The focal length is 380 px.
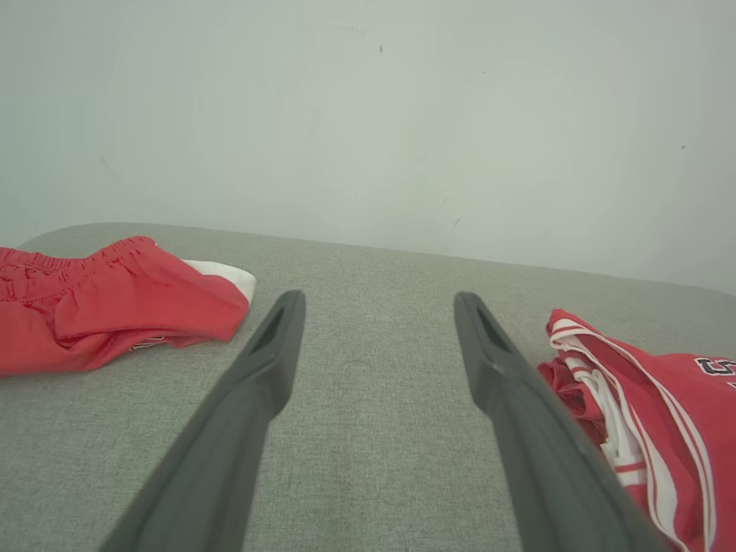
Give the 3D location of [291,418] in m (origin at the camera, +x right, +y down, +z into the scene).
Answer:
(-0.048, 0.089, 0.227)

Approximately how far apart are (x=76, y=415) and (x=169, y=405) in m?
0.052

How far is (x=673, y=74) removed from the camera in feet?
1.975

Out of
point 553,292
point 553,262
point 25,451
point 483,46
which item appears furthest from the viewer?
point 553,262

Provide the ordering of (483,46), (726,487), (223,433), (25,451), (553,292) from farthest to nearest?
(483,46), (553,292), (726,487), (25,451), (223,433)

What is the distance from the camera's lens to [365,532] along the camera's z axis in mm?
181

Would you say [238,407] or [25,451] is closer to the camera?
[238,407]

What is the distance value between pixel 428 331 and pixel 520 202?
0.453 metres

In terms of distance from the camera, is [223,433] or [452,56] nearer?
[223,433]

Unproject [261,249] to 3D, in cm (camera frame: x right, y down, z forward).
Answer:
(-12.4, -3.1, 43.2)

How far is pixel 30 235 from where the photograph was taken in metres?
0.611

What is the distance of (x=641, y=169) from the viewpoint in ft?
2.188

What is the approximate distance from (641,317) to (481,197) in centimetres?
32.4

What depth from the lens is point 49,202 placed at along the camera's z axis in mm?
593

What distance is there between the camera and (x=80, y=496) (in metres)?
0.173

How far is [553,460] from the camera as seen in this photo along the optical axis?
0.199ft

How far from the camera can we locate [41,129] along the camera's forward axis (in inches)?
21.50

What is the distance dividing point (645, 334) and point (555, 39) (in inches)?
18.11

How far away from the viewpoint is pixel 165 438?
0.668ft

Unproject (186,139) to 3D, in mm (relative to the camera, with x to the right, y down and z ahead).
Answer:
(-281, -213, 574)

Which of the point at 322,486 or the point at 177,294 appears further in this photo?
the point at 177,294

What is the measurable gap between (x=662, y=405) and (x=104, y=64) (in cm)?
75.1

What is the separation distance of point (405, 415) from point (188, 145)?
542 millimetres
